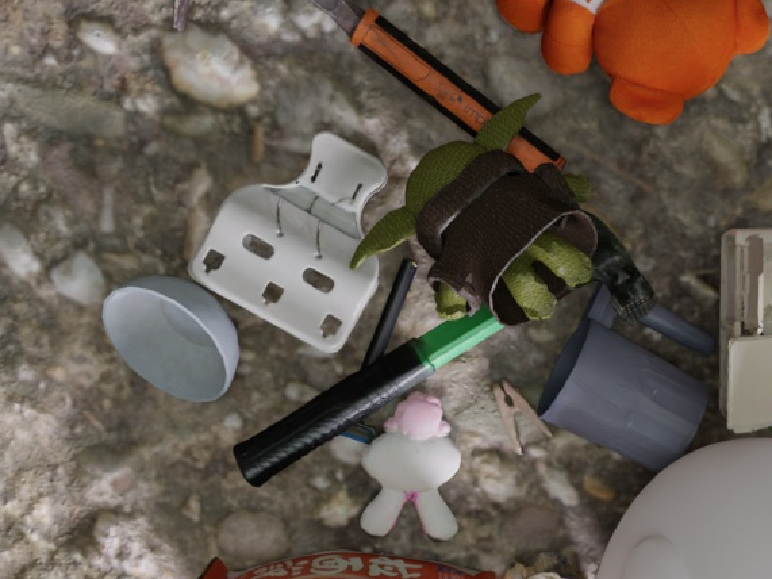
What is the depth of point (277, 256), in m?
0.869
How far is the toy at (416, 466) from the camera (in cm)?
94.9
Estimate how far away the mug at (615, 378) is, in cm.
93.5
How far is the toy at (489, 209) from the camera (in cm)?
85.9
